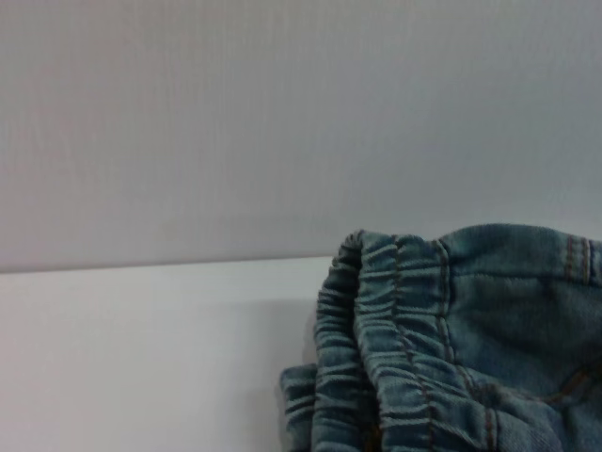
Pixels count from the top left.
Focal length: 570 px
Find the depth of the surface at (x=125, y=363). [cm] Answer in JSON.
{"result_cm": 25.7}

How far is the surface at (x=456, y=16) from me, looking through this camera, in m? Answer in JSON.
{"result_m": 0.250}

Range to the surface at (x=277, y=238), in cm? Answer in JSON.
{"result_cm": 31.1}

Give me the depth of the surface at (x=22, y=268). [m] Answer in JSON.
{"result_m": 0.295}

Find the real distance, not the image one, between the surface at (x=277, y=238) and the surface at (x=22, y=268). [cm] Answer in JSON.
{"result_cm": 13.1}

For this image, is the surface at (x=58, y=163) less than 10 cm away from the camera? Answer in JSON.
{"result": false}

